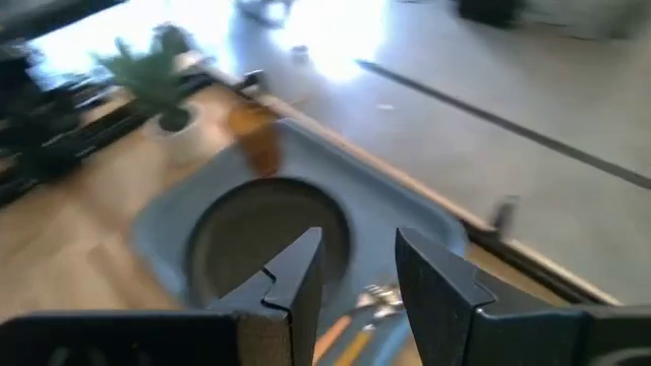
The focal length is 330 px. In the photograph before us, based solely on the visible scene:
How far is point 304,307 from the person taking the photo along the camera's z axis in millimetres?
68

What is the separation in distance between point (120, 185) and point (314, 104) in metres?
1.615

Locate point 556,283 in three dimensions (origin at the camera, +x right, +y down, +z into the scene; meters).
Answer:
(0.300, 0.132, 0.436)

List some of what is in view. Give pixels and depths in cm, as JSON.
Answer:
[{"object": "plate", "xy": [259, 239], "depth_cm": 51.8}]

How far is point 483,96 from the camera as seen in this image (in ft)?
6.622

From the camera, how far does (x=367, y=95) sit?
2118 mm

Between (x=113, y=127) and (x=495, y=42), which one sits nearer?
(x=113, y=127)

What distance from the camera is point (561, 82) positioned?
204.4 centimetres

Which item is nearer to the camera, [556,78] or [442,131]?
[442,131]

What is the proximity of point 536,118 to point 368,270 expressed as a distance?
183.9 cm

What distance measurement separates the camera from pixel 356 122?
1967 mm

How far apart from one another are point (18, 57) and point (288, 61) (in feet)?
7.054

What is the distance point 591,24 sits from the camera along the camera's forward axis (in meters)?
2.377

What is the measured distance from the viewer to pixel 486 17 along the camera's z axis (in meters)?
2.540

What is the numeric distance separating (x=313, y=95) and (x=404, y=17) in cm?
118.0

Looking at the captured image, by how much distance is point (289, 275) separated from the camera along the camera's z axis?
7.0 centimetres

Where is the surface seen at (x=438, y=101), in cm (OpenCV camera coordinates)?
(65.5, -50.9, 201.6)

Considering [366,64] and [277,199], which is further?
[366,64]
